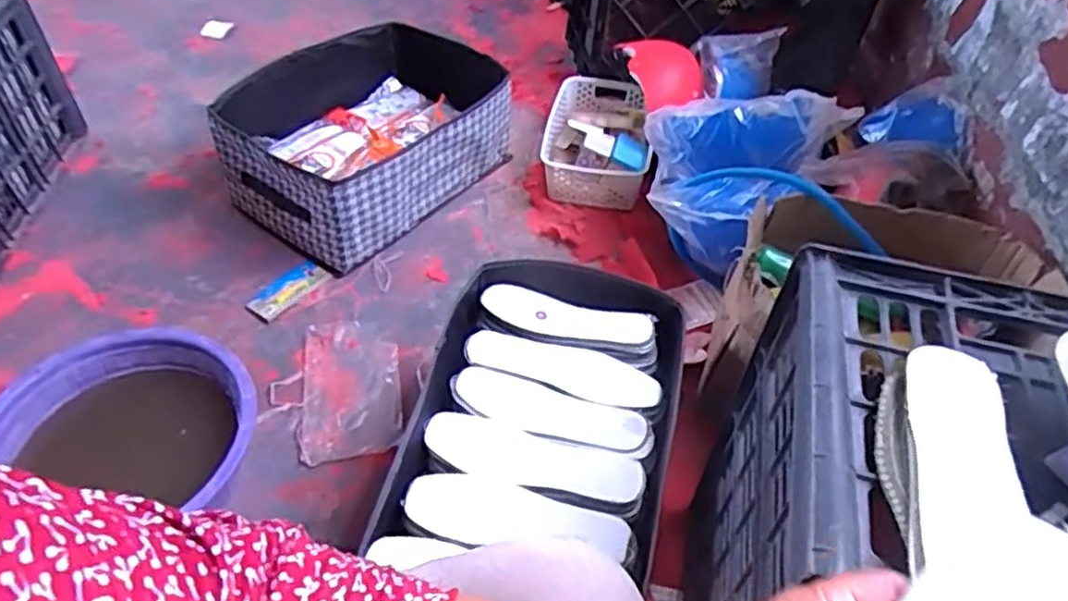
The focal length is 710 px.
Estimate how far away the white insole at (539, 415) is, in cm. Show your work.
Edge pixels: (451, 383), (652, 443)
Actual span: about 24.3 cm
Apparent span = sqrt((652 - 451)^2 + (443 - 383)^2) = 210 px
Depth = focal length * actual span / apparent span = 710 * 24.3 / 210 = 82.2 cm
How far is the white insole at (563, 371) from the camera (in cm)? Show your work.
Edge pixels: (468, 337), (661, 398)
Actual span: about 24.5 cm
Apparent span = sqrt((661 - 468)^2 + (398 - 337)^2) = 202 px
Depth = focal length * actual span / apparent span = 710 * 24.5 / 202 = 86.1 cm
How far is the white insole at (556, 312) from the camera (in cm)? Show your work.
Edge pixels: (480, 300), (652, 339)
Actual span: about 22.5 cm
Apparent span = sqrt((652 - 480)^2 + (339 - 300)^2) = 176 px
Depth = focal length * actual span / apparent span = 710 * 22.5 / 176 = 90.8 cm
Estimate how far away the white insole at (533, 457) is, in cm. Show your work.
Edge pixels: (424, 432), (644, 492)
Actual span: about 24.1 cm
Apparent span = sqrt((644 - 424)^2 + (492 - 432)^2) = 228 px
Depth = focal length * actual span / apparent span = 710 * 24.1 / 228 = 75.0 cm
